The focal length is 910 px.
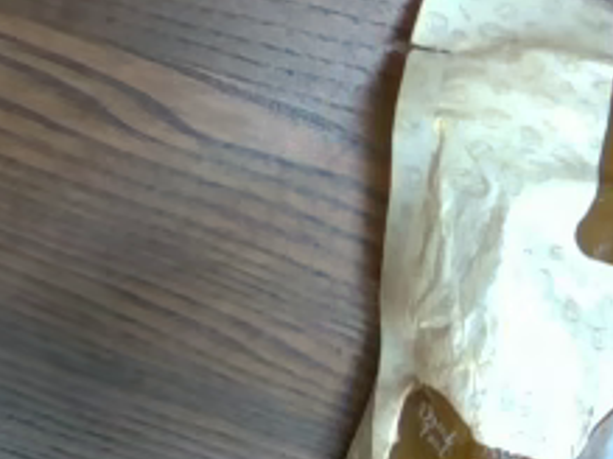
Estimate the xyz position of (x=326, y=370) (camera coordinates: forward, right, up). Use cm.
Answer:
(23.7, 0.4, -3.6)

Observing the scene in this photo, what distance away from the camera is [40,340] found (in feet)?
0.73

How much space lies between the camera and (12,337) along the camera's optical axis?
8.77 inches

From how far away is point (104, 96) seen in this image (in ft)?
0.71

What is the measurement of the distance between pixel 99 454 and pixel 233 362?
0.04m

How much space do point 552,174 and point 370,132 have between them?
0.04 m

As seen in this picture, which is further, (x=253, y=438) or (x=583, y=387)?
(x=253, y=438)

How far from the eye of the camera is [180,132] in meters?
0.22

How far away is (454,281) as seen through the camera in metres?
0.21

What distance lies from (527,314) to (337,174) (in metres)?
0.06

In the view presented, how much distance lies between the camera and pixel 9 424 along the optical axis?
0.742 ft

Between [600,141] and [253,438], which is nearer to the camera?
[600,141]

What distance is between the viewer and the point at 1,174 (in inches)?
8.50

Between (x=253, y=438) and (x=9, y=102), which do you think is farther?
(x=253, y=438)

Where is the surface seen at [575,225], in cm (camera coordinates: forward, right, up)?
(20.9, 5.5, 0.1)

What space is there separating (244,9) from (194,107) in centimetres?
2.6

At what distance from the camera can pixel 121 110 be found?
0.22 metres

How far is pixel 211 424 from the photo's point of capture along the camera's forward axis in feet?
0.77

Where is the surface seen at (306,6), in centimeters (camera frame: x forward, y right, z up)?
(22.2, -0.1, 5.3)

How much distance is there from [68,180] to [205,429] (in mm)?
73

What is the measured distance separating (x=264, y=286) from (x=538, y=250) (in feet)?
0.21
